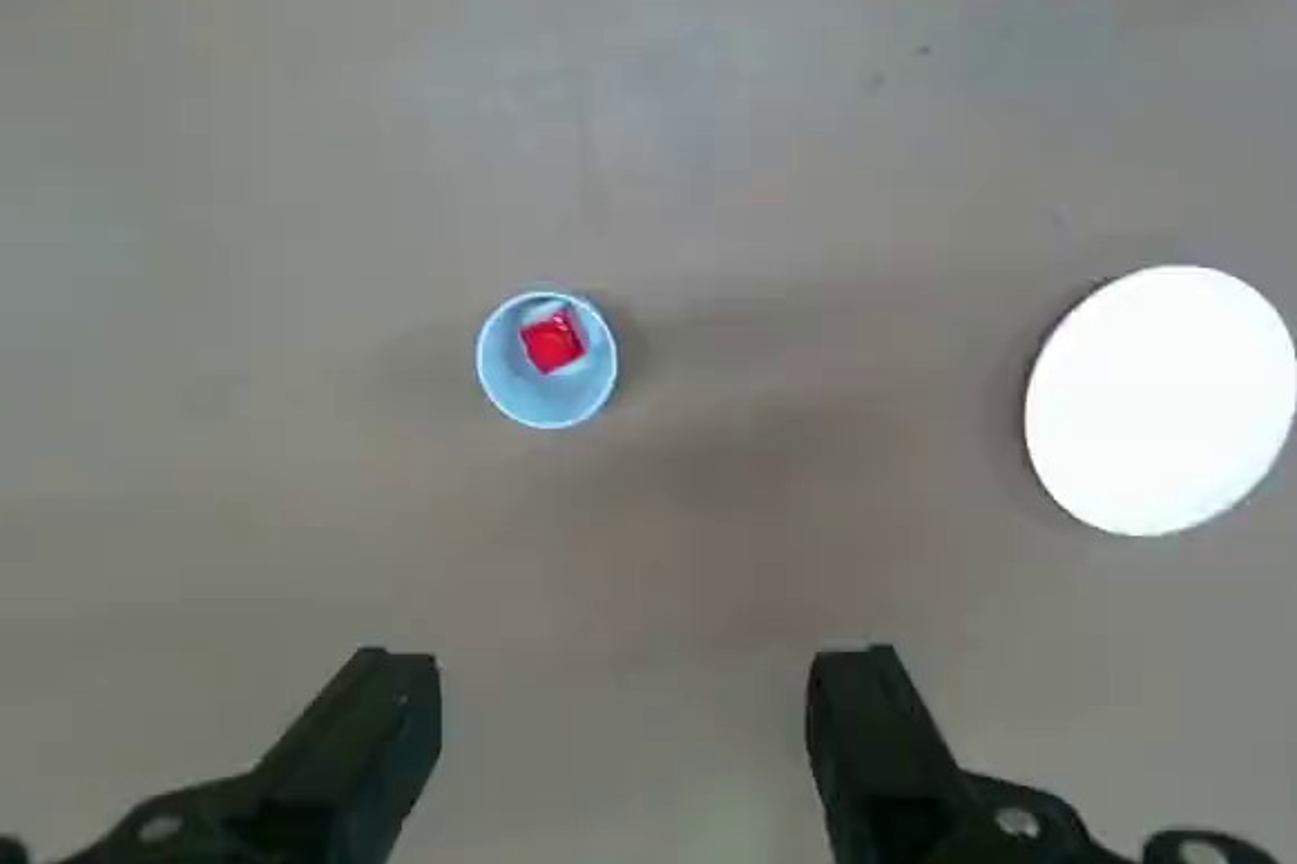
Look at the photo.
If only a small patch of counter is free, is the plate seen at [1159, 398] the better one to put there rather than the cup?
No
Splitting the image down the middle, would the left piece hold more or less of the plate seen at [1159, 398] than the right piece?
Less
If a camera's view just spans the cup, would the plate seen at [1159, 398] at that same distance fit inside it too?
No
